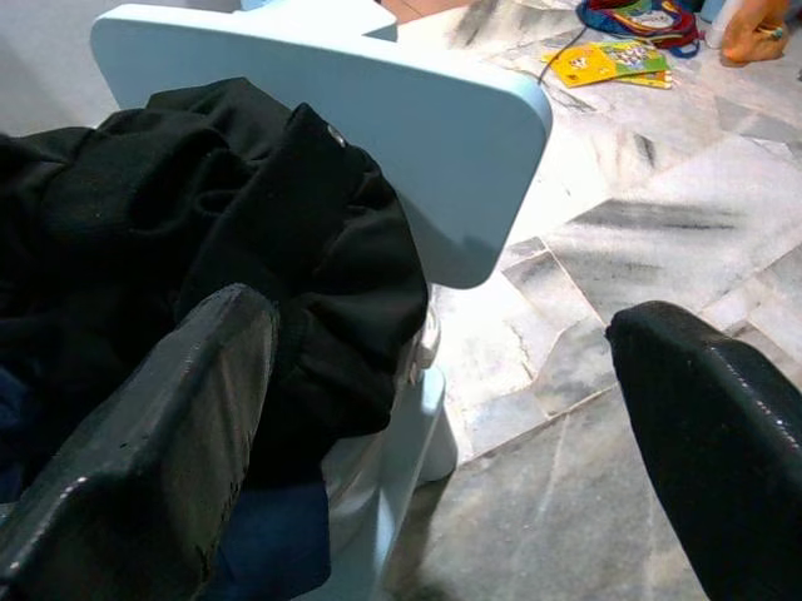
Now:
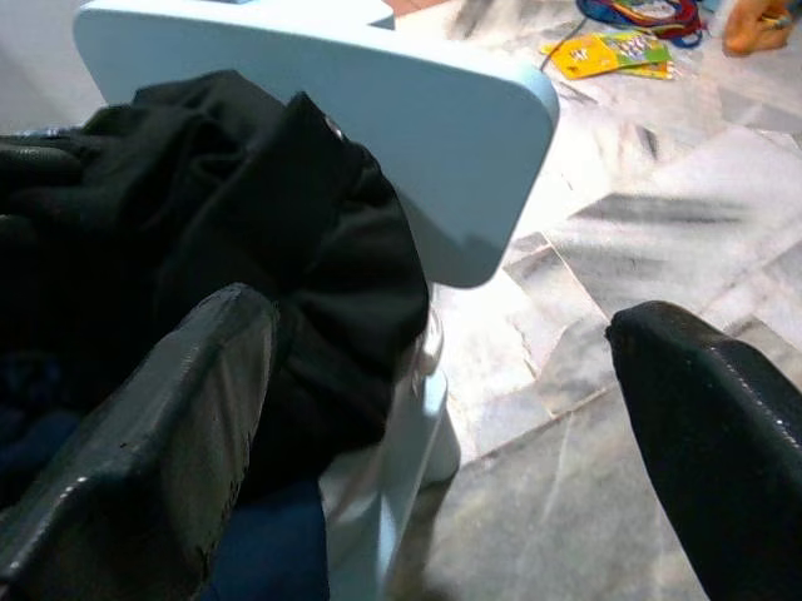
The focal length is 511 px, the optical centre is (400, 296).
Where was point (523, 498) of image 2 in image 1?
[518, 498]
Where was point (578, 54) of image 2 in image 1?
[577, 62]
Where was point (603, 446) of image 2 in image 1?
[598, 447]
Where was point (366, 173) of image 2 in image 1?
[368, 177]
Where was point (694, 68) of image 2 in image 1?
[692, 77]
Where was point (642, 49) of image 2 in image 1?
[640, 58]
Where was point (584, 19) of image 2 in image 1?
[584, 28]
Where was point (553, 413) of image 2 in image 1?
[549, 415]
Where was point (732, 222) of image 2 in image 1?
[727, 229]
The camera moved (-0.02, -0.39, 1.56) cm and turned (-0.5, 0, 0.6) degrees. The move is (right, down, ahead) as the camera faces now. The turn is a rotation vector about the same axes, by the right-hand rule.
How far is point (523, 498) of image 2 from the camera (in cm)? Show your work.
Same point in image 1: (518, 498)
Lens distortion: small
Corrected for the turn = (518, 498) rotated by (0.5, 0, -0.6) degrees = (520, 492)
Disparity in y = 492 - 498 = -6 px, too small to triangulate
Estimated depth: about 73.2 cm
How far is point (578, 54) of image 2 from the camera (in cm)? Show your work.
Same point in image 1: (577, 62)
Lens distortion: small
Corrected for the turn = (577, 62) rotated by (0.5, 0, -0.6) degrees = (575, 55)
Disparity in x = 575 - 578 = -3 px, too small to triangulate
Estimated depth: about 132.0 cm
